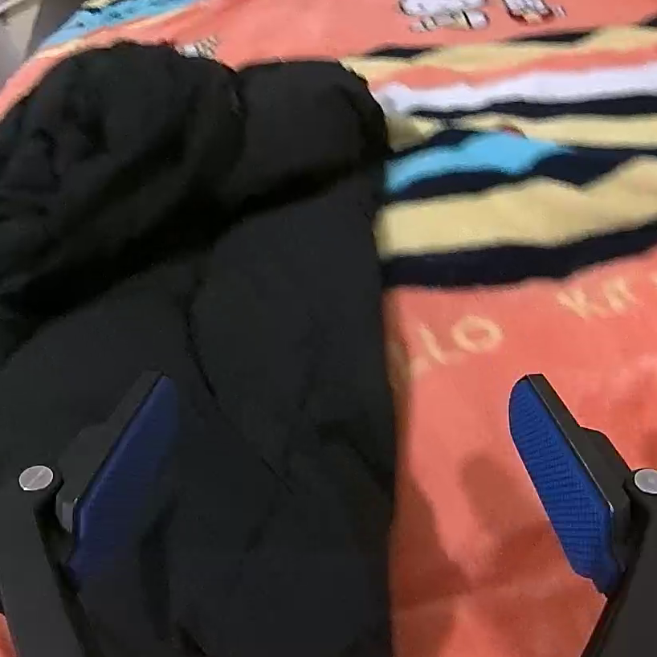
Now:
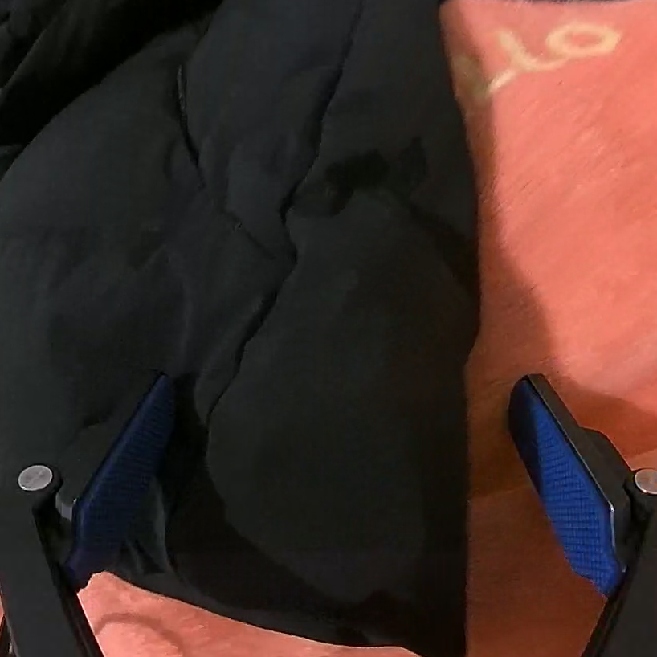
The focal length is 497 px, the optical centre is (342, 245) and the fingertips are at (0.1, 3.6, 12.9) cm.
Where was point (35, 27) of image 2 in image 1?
[66, 232]
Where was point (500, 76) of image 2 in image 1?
[418, 363]
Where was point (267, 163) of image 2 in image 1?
[275, 415]
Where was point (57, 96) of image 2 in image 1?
[71, 289]
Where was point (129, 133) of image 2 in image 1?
[159, 362]
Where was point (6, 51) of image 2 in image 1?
[38, 245]
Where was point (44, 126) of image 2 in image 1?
[60, 316]
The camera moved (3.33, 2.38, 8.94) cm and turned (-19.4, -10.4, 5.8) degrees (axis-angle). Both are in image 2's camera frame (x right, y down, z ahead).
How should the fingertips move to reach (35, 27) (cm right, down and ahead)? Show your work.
In image 1: (66, 232)
Lens distortion: too large to triangulate
Estimated depth ≈ 21.0 cm
Right of the camera ≈ -16.5 cm
Down from the camera ≈ -11.7 cm
Offset = (right, down, depth) - fingertips = (-16.5, -11.7, 21.0) - (0.1, 3.6, 12.9) = (-16.6, -15.3, 8.1) cm
Would the fingertips close on that exact spot? no
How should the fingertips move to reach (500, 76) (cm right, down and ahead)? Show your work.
In image 1: (418, 363)
Lens distortion: too large to triangulate
Estimated depth ≈ 14.4 cm
Right of the camera ≈ 5.0 cm
Down from the camera ≈ -5.3 cm
Offset = (right, down, depth) - fingertips = (5.0, -5.3, 14.4) - (0.1, 3.6, 12.9) = (4.9, -8.9, 1.5) cm
Would the fingertips close on that exact spot? no
